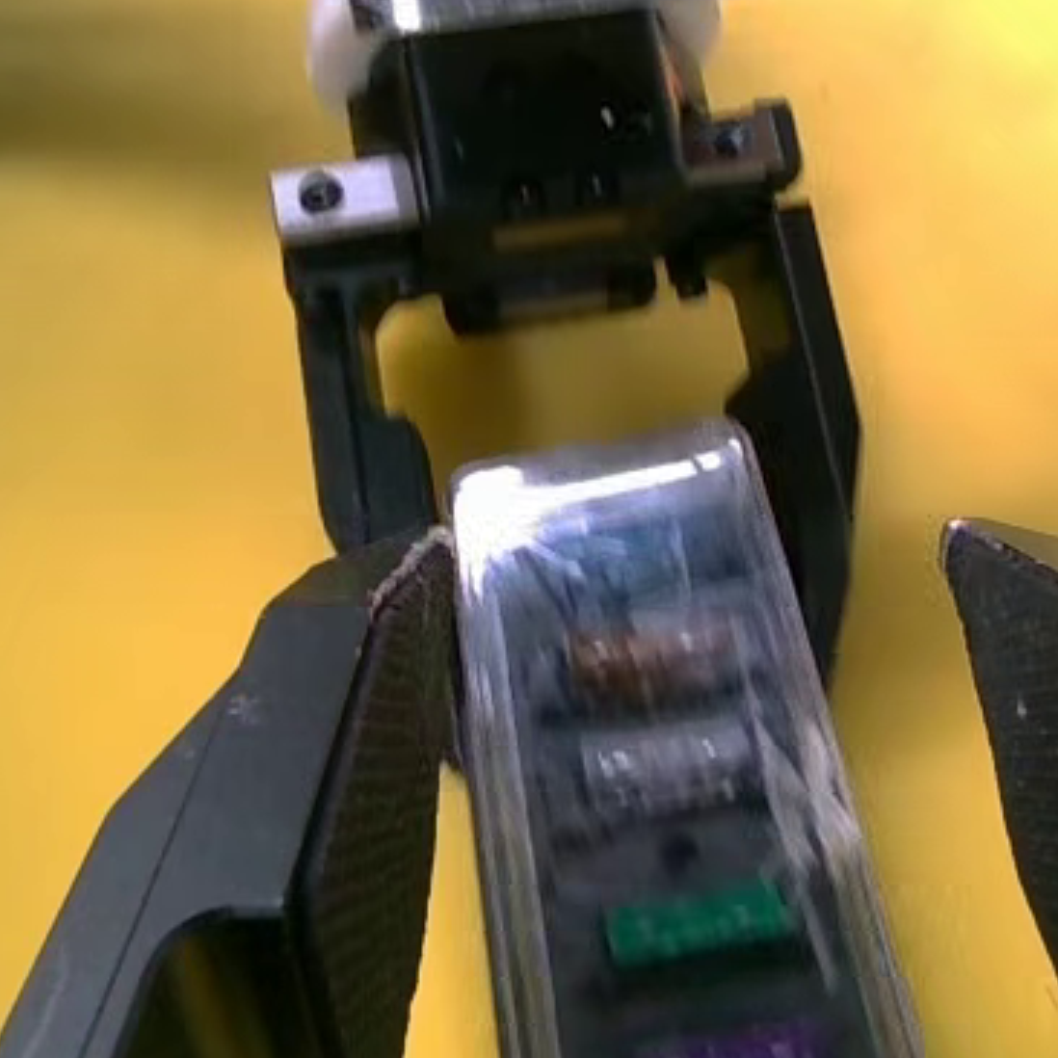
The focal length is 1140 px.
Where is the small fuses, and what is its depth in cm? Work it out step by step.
Pixel: (689, 917)
Opposite edges: (607, 945), (788, 907)
Apparent size = sqrt((788 - 607)^2 + (945 - 907)^2) = 185 px
True size: about 1.9 cm
Distance from the camera = focal length * true size / apparent size = 1140 * 1.9 / 185 = 11.7 cm
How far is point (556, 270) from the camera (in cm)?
17.6
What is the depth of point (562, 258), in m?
0.171
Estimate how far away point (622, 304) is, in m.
0.198
